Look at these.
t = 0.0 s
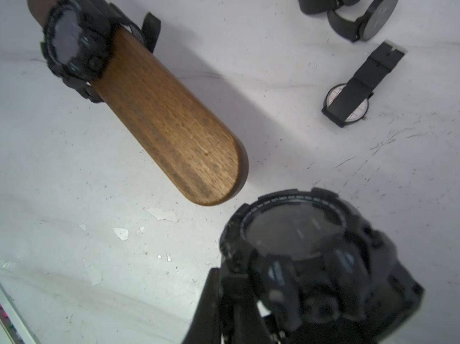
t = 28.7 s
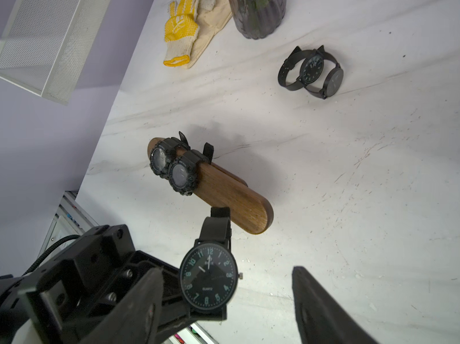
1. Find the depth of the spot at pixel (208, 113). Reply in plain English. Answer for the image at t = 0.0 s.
Its depth is about 12.1 centimeters.
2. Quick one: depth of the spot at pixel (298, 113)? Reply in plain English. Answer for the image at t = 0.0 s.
That's 20.7 centimeters.
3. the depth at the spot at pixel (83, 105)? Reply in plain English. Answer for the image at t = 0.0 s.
The spot at pixel (83, 105) sits about 23.2 centimeters away.
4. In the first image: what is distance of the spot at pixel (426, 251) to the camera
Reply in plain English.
Approximately 17.5 centimeters.
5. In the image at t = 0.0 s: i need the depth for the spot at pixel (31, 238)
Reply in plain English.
Roughly 20.9 centimeters from the viewpoint.
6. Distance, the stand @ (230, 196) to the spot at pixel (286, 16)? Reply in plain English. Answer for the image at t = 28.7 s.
Straight line: 35.1 centimeters.
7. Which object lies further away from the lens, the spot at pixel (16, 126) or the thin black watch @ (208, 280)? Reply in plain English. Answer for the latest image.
I think the spot at pixel (16, 126).
